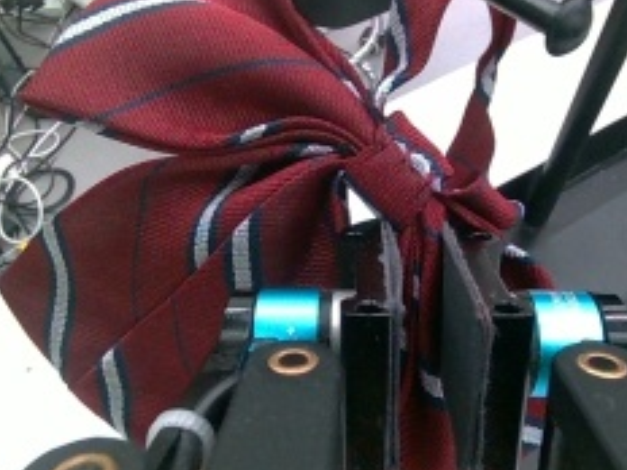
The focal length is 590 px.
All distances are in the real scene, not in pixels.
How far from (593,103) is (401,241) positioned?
15.8 centimetres

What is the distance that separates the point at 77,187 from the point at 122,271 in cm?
130.2

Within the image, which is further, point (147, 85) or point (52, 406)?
point (52, 406)

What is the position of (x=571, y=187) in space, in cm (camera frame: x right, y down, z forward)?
(13.6, -2.5, 30.0)

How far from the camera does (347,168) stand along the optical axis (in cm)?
9.8

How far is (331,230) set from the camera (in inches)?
4.15

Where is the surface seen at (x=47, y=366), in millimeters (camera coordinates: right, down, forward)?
(-122, 61, 279)

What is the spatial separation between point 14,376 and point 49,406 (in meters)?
0.03

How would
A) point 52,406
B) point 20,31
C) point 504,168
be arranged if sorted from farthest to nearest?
point 20,31
point 504,168
point 52,406

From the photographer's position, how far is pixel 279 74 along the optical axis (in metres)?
0.09

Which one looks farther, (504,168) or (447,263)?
(504,168)

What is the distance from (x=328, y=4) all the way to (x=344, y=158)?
2.6 cm

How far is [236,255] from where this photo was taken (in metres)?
0.10

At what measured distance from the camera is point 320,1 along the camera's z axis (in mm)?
98

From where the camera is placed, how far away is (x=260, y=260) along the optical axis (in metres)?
0.10

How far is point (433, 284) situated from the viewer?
0.306ft

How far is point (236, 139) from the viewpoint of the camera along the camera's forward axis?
0.326ft
